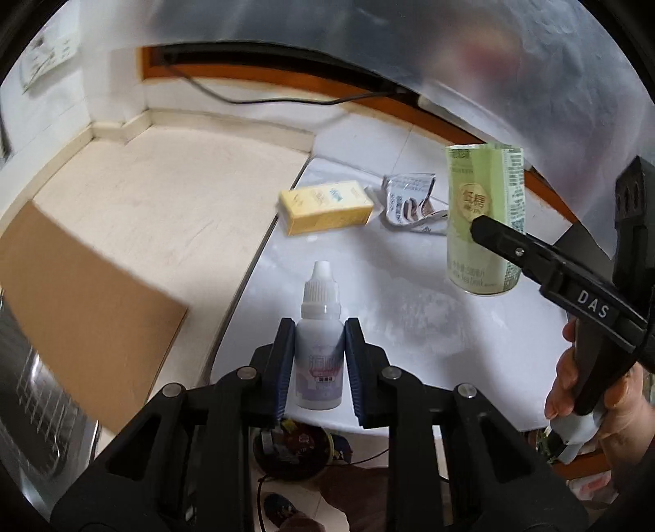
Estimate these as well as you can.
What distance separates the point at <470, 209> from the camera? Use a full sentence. In camera coordinates, the point at <470, 209> has a depth of 15.0 cm.
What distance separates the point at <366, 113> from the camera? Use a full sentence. In camera coordinates, the point at <366, 113> has a depth of 33.9 cm.
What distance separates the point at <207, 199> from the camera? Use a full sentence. In camera coordinates, the point at <207, 199> has a depth of 31.2 cm.
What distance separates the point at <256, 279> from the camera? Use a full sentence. In camera coordinates, the point at <256, 279> has a depth of 26.0 cm.
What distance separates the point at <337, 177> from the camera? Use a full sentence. In camera coordinates, the point at <337, 177> has a depth of 38.6 cm.
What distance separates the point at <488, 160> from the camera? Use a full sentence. In camera coordinates, the point at <488, 160> has a depth of 12.9 cm.
